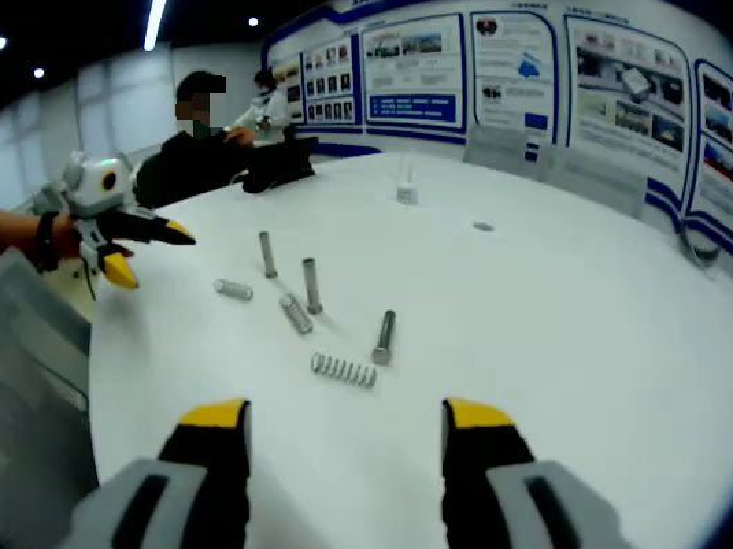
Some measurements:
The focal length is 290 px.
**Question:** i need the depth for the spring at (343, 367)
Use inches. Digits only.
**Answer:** 8.8

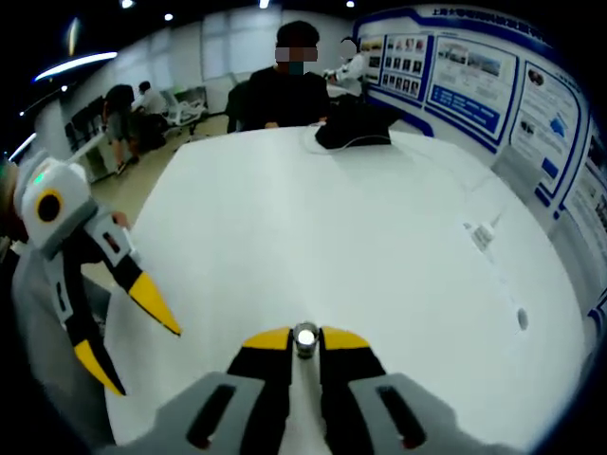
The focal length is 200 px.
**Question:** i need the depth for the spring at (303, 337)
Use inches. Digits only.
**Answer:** 4.5

